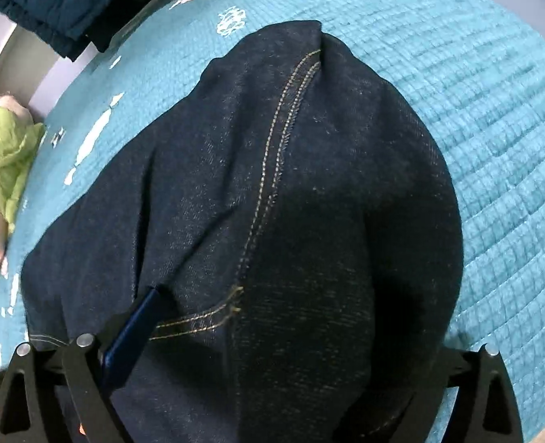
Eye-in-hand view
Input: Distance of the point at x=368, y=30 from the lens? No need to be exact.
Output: 0.15 metres
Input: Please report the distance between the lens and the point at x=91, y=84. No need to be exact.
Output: 0.45 metres
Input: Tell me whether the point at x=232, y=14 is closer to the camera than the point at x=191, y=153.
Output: No
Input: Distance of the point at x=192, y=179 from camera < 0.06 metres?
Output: No
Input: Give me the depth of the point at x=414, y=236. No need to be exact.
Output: 0.08 metres
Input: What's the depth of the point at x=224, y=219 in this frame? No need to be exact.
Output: 0.12 metres
